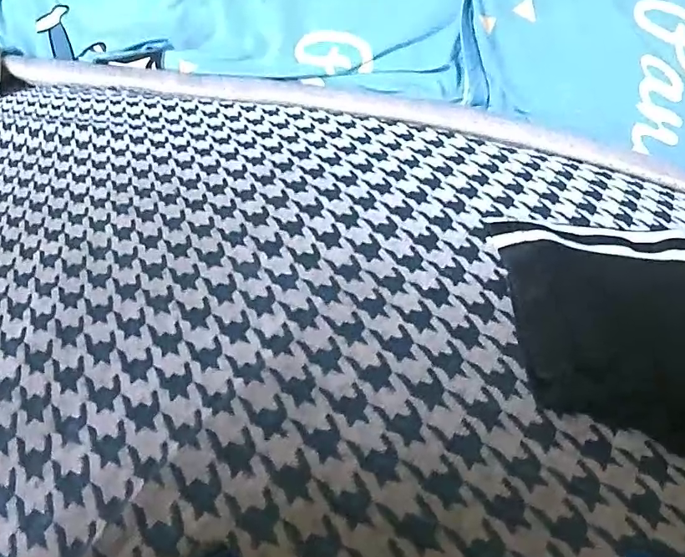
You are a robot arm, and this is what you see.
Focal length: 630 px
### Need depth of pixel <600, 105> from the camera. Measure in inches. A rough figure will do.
about 18 inches

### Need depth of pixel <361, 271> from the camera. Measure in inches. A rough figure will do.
about 13 inches

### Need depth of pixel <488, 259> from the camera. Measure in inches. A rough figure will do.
about 13 inches

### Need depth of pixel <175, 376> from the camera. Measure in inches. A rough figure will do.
about 10 inches

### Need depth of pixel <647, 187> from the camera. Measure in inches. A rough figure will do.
about 16 inches

